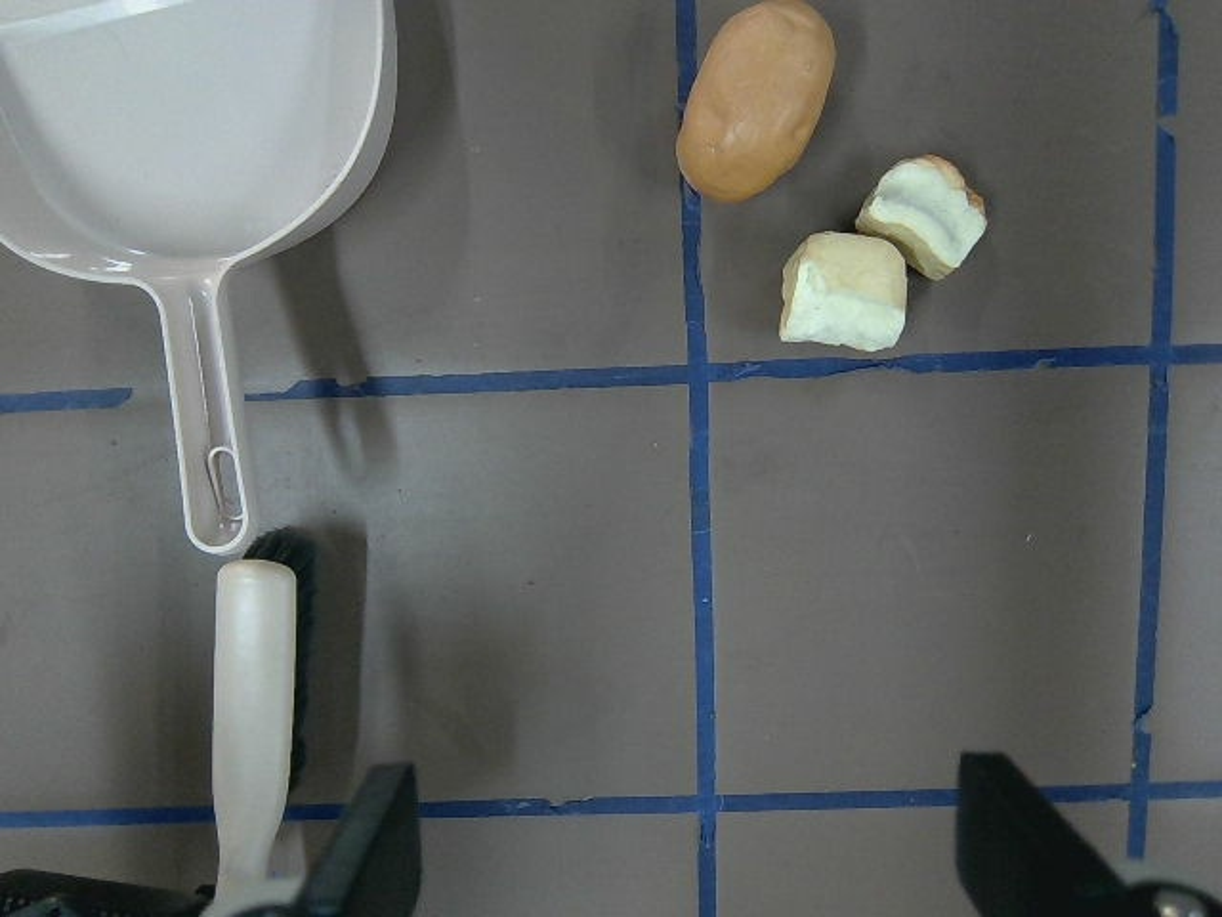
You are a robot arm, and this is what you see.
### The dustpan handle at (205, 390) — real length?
approximately 12.8cm

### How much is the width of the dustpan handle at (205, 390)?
approximately 2.9cm

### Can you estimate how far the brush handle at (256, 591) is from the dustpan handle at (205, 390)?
approximately 9.9cm

